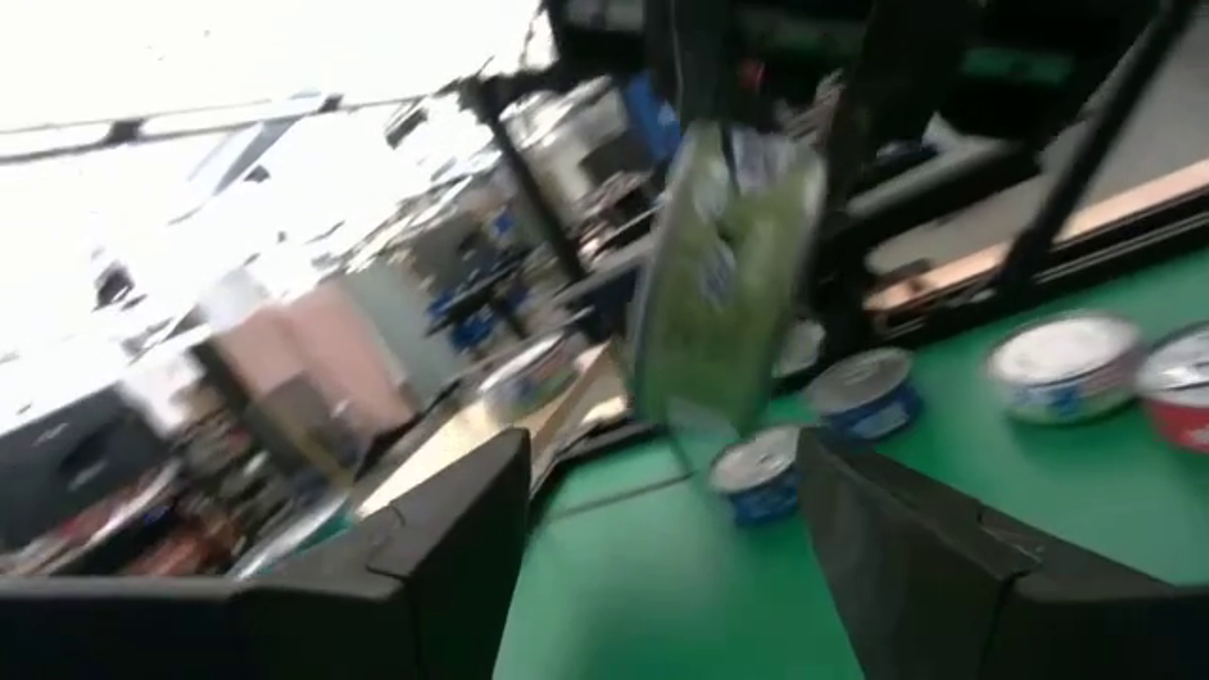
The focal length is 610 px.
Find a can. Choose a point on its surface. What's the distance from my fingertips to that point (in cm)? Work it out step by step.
Where the fingertips would meet: pixel (666, 452), depth: about 11.0 cm
Can: pixel (862, 397), depth: about 45.8 cm
Ahead = object depth - fingertip depth = 45.8 - 11.0 = 34.8 cm
Right of the fingertips: about 17.9 cm
Down from the fingertips: about 2.0 cm
Total distance = sqrt(ahead^2 + right^2 + down^2) = sqrt(34.8^2 + 17.9^2 + 2.0^2) = 39.2 cm
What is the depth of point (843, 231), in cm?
54.6
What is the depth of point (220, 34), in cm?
314.1
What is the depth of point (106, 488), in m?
2.558
